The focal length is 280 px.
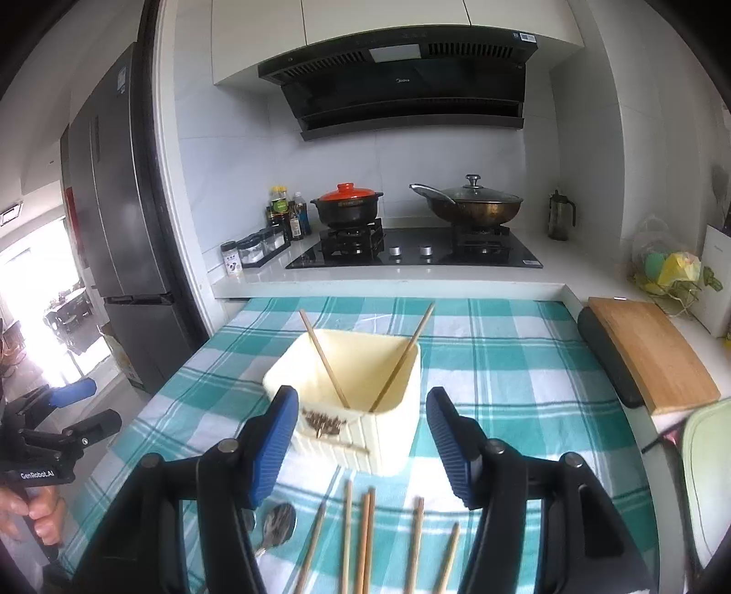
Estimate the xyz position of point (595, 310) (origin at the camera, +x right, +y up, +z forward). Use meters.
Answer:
(0.463, 0.012, 0.409)

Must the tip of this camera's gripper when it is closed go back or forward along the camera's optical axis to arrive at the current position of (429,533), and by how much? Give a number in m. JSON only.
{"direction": "forward", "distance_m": 0.100}

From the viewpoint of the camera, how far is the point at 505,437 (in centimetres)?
31.6

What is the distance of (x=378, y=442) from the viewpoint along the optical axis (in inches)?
10.41

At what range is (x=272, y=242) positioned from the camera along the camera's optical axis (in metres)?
1.002

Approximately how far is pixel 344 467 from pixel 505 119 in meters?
1.157

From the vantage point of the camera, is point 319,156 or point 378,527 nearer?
point 378,527

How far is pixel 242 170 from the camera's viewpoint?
3.030 ft

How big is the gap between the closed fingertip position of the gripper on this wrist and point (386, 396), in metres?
0.228

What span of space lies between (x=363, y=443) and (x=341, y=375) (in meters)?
0.125

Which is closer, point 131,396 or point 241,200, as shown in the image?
point 241,200

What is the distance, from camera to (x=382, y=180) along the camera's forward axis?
3.541 feet

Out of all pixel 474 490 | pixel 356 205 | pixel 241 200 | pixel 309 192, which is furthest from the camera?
pixel 309 192

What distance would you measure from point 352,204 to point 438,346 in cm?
55.1

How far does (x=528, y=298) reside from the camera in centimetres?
59.4

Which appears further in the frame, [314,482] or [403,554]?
[314,482]

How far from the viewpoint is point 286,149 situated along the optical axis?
1.090 m

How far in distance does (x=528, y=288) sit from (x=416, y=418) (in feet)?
1.481

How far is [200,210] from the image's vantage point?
753mm

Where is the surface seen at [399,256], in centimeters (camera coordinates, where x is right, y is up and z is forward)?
(11.2, 17.4, 79.7)

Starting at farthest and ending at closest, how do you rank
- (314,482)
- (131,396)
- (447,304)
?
(131,396)
(447,304)
(314,482)

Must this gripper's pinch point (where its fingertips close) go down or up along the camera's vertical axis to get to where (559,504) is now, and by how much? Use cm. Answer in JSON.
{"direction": "down", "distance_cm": 1.9}

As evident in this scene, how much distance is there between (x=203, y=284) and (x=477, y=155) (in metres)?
1.119

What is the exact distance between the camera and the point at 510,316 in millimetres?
559

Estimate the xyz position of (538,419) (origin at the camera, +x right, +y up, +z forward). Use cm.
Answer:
(25.8, -15.0, 32.7)

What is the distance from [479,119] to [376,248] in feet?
2.140

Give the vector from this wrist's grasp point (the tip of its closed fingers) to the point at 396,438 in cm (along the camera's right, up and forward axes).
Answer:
(3.6, -9.1, 14.3)
